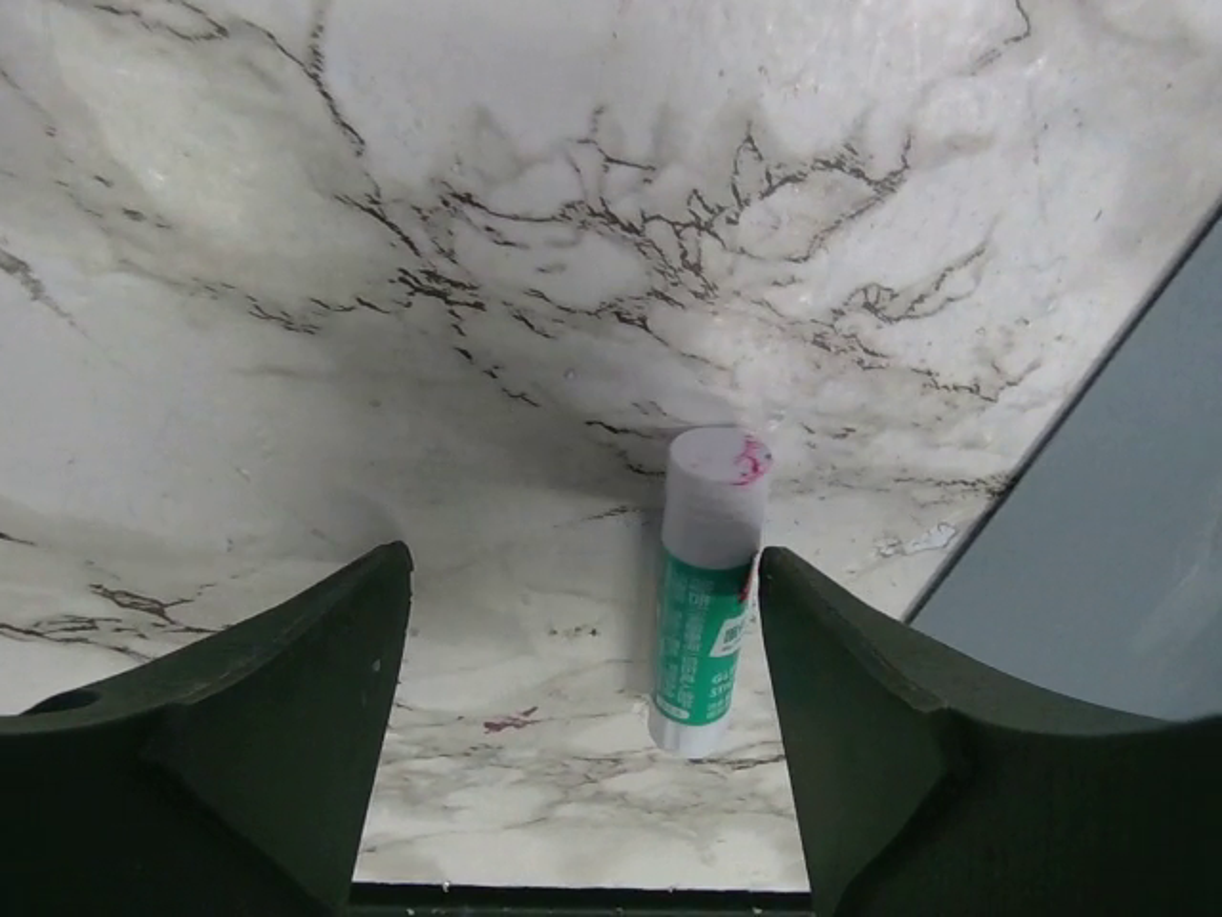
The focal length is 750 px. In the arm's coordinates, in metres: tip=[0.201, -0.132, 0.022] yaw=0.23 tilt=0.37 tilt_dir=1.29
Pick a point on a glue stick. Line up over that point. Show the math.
Glue stick: pixel (705, 593)
Spot straight below the gripper: (574, 526)
Error right in the image ≈ 0.023 m
Error up in the image ≈ -0.005 m
Image right, in the arm's axes = (cos(yaw), sin(yaw)) = (cos(0.23), sin(0.23)) = (0.974, 0.228)
Image up, in the arm's axes = (-sin(yaw), cos(yaw)) = (-0.228, 0.974)
Move = error right * image right + error up * image up = 0.023 * (0.974, 0.228) + (-0.005) * (-0.228, 0.974) = (0.024, 0.000) m
Target = tip + move = (0.201, -0.132) + (0.024, 0.000) = (0.225, -0.132) m
Distance to move = sqrt(0.024^2 + 0.000^2) = 0.024 m
Already lined up (within 0.02 m)? 0.024 >= 0.02, so no
